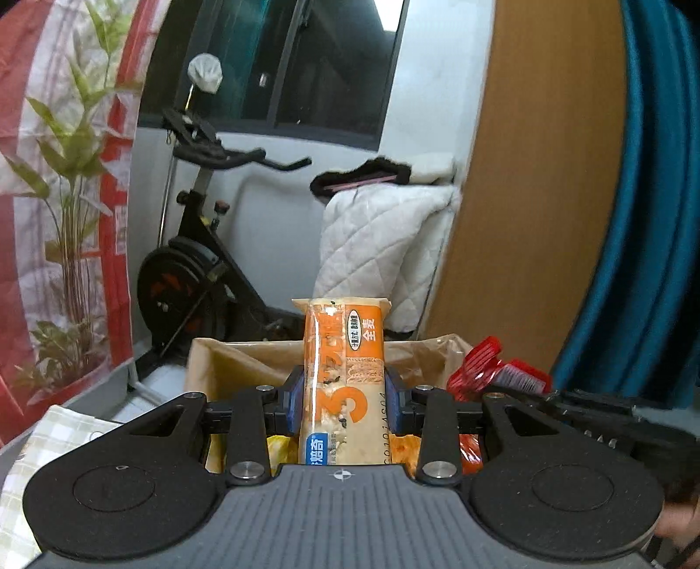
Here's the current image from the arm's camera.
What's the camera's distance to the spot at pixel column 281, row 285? 137.3 centimetres.
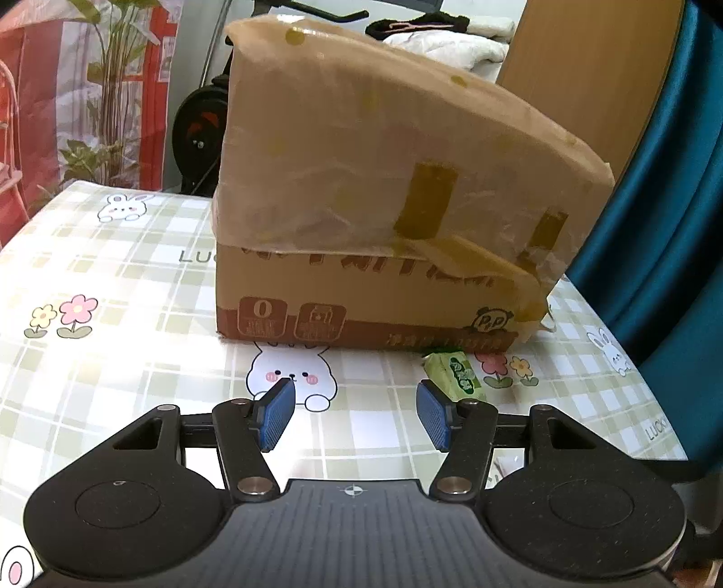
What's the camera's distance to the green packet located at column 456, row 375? 27.8 centimetres.
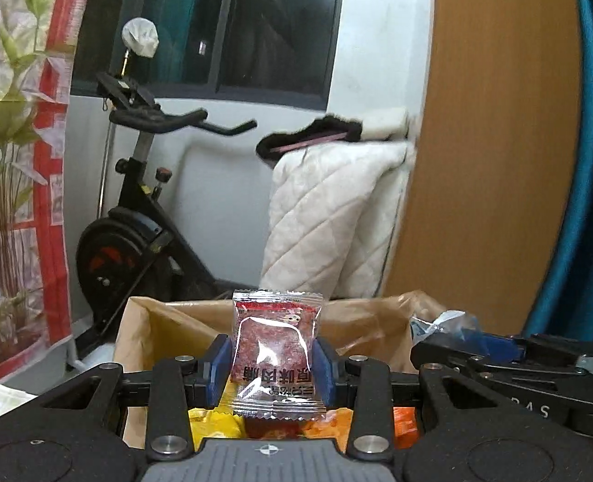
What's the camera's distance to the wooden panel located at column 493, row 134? 50.9 centimetres.
